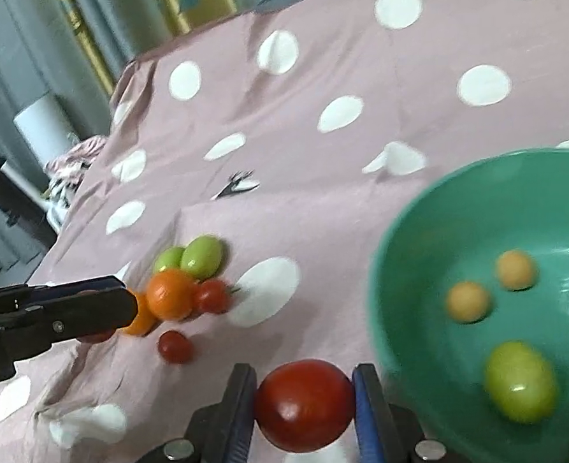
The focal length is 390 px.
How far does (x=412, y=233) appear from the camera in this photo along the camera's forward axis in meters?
0.207

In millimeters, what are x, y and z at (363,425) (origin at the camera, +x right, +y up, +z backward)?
(20, -50, -90)

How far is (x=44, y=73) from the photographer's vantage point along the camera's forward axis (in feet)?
3.712

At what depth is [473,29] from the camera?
1.450ft

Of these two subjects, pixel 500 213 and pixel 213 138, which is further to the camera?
pixel 213 138

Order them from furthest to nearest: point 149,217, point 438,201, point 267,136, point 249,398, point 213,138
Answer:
point 213,138, point 267,136, point 149,217, point 438,201, point 249,398

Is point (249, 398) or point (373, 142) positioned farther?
point (373, 142)

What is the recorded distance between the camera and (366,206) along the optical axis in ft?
1.050

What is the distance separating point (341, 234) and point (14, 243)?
221.1 centimetres

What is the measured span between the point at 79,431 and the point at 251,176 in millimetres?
360

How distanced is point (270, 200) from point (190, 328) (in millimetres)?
142

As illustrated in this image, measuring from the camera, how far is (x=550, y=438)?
5.64 inches

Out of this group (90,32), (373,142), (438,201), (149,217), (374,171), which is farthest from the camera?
(90,32)

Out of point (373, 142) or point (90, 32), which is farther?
point (90, 32)

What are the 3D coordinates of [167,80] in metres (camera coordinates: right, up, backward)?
(-0.223, 0.290, -0.682)

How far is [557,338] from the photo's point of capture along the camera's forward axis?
18.4cm

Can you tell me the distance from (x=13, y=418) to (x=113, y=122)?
593 millimetres

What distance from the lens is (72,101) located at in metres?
1.204

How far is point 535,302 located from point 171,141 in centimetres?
64.0

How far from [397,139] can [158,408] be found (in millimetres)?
366

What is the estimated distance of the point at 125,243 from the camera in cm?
48.5

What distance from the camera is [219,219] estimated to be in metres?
0.406

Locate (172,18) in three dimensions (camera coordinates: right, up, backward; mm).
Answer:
(-321, 612, -969)
